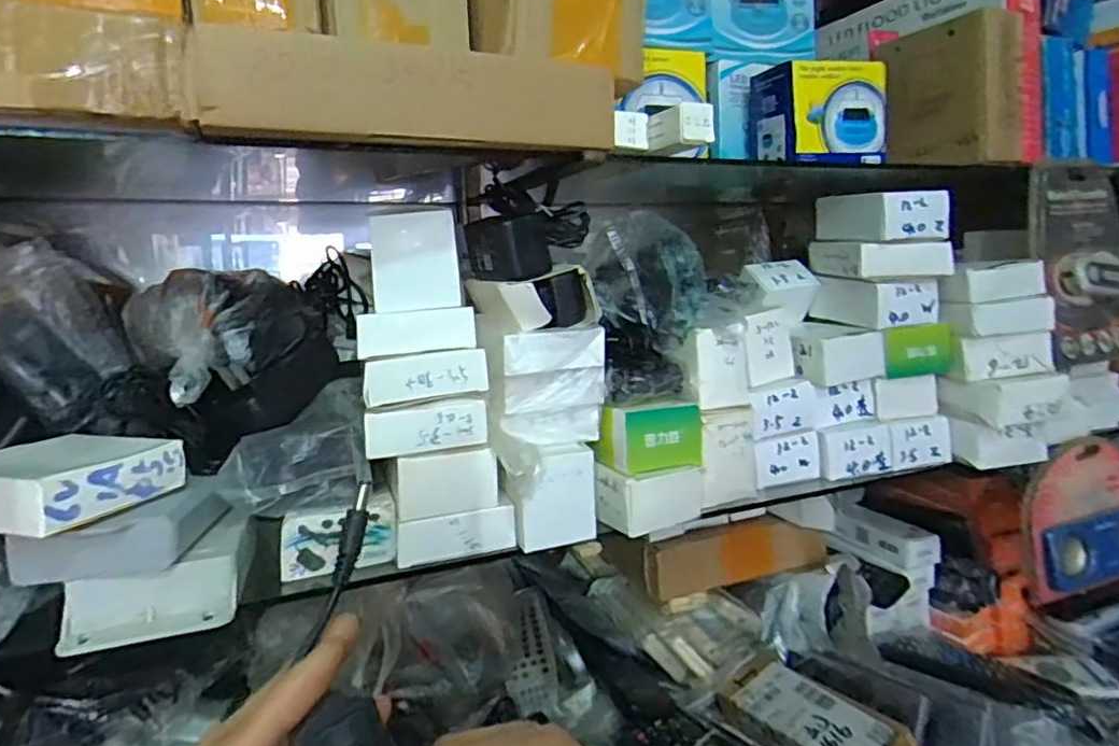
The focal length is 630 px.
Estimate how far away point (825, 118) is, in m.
0.580
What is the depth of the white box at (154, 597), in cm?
36.6
